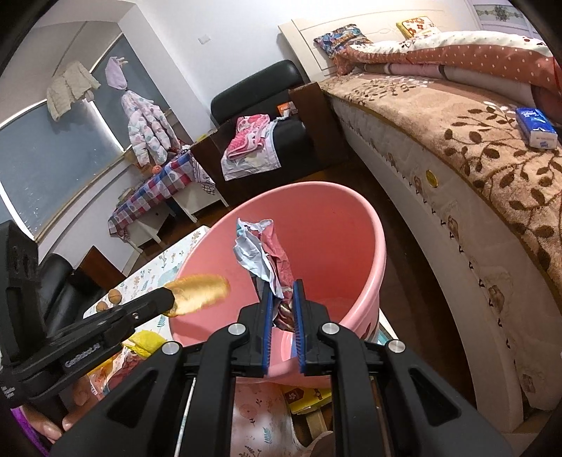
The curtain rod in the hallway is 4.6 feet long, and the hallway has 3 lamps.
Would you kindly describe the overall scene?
This is a tilted view of a bedroom, with a black gripper reaching toward a pink container in the foreground. A bed with a brown leaf-patterned blanket is on the right, and a black chair with folded cloths on it stands behind the container. Some clothes hang near a window on the left.
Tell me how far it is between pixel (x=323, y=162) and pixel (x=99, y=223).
211.5 cm
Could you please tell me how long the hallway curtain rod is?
4.6 feet
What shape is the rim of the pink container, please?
Round
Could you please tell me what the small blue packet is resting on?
The small blue packet is on the bed, on top of the brown patterned blanket.
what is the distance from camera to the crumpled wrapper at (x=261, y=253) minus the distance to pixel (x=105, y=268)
-84.8 cm
